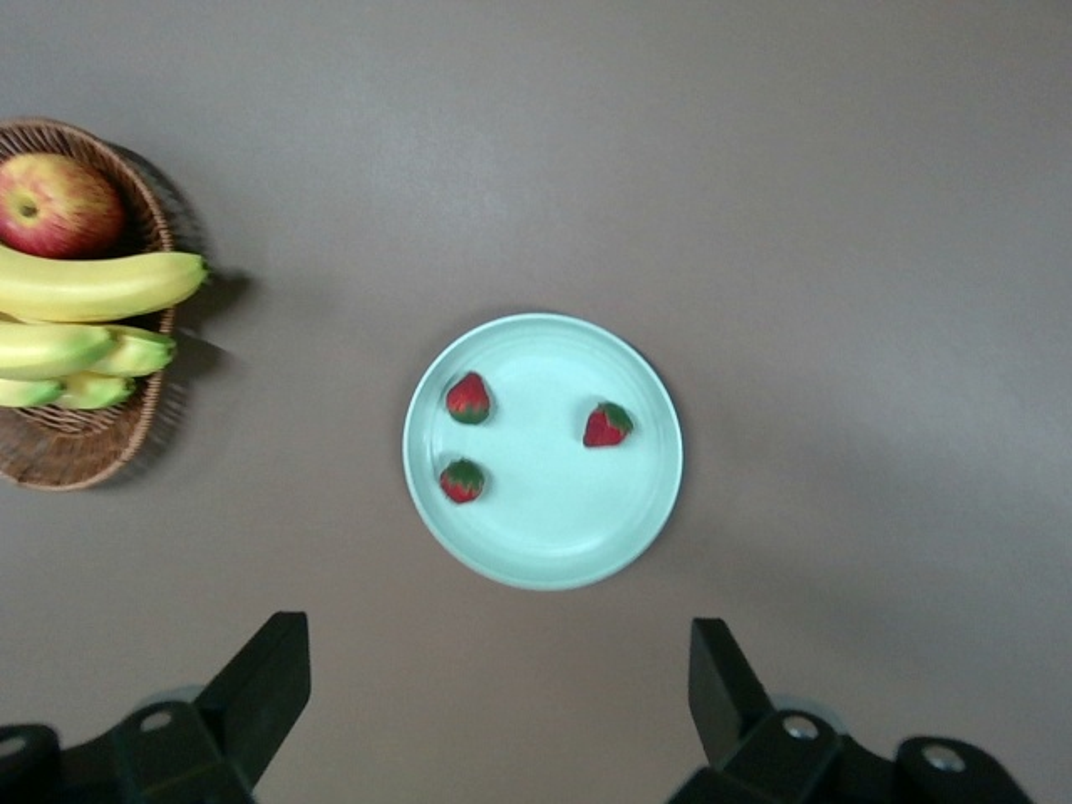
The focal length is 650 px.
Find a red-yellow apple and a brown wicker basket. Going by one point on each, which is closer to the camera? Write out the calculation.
Red-yellow apple: at (59, 201), depth ≈ 42.6 cm
Brown wicker basket: at (67, 444), depth ≈ 52.2 cm
Compare the depths: 42.6 < 52.2
Closer: red-yellow apple
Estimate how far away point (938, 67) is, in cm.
40.6
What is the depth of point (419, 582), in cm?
51.6
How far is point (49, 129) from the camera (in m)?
0.454
